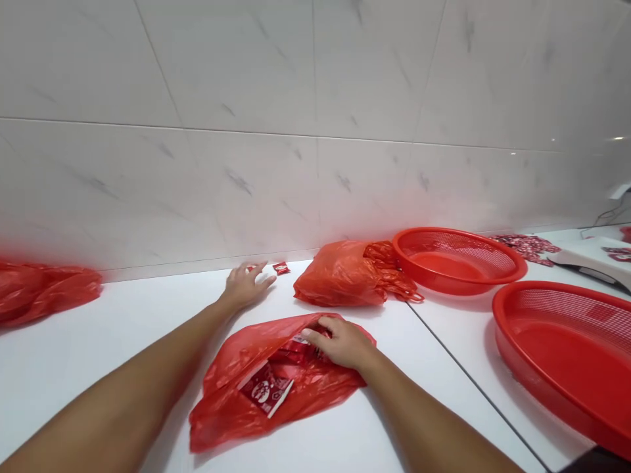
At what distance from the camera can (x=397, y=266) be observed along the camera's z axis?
58.9cm

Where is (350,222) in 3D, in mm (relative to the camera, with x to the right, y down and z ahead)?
(112, -56, 639)

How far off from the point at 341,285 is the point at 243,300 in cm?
21.4

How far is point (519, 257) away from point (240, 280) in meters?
0.724

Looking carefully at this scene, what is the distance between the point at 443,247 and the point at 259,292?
667 millimetres

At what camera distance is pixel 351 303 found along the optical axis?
45.9 centimetres

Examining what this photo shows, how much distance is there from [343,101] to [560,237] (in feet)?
4.308

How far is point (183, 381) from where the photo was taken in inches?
12.35

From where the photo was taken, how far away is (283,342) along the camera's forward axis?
343 mm

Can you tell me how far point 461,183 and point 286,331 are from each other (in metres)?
0.738

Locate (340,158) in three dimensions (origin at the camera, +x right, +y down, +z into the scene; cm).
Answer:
(6.4, -25.4, 50.9)

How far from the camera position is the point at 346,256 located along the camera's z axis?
1.519 ft

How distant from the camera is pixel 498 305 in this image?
32.5 cm

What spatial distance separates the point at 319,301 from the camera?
0.479m

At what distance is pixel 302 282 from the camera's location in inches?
18.01

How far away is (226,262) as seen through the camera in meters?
0.662

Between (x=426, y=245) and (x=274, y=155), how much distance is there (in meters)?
0.656

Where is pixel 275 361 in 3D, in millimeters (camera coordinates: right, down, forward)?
(-64, 281, 369)
